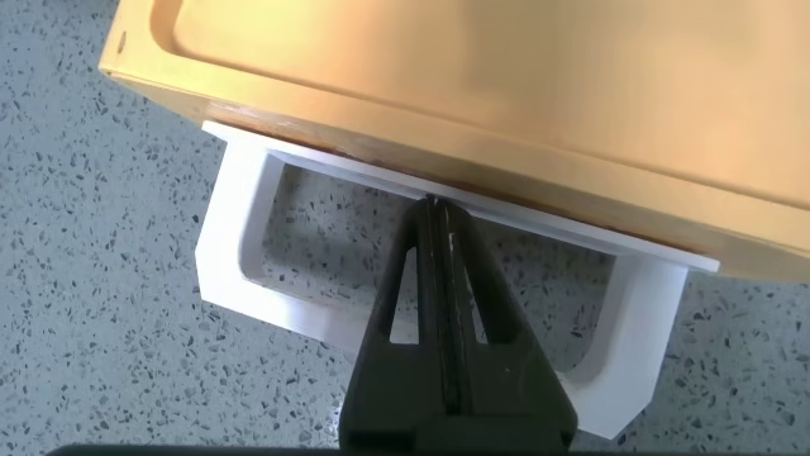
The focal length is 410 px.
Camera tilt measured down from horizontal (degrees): 82 degrees
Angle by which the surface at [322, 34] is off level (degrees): 3 degrees
